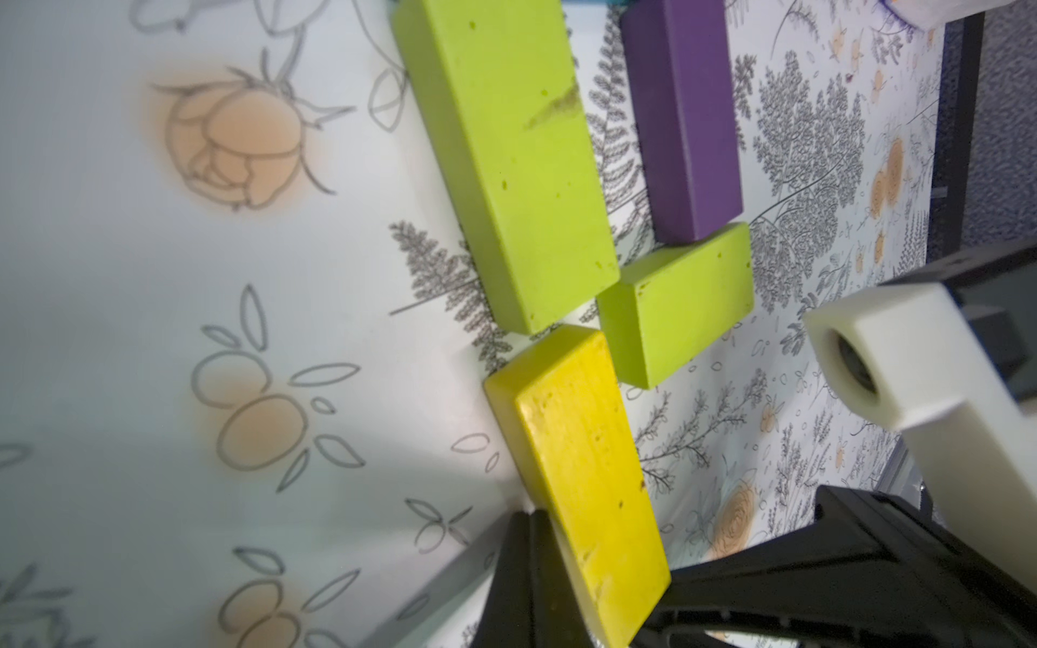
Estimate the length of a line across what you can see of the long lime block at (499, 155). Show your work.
Actual size ≈ 3.1 cm
Endpoints: (443, 174), (586, 126)
Size in the image = √((586 - 443)² + (174 - 126)²) = 151 px
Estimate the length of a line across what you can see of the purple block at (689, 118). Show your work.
Actual size ≈ 3.0 cm
Endpoints: (637, 125), (734, 113)
Size in the image = √((734 - 637)² + (125 - 113)²) = 98 px
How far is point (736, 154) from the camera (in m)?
0.11
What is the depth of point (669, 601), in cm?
11.8
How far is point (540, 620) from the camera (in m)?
0.06
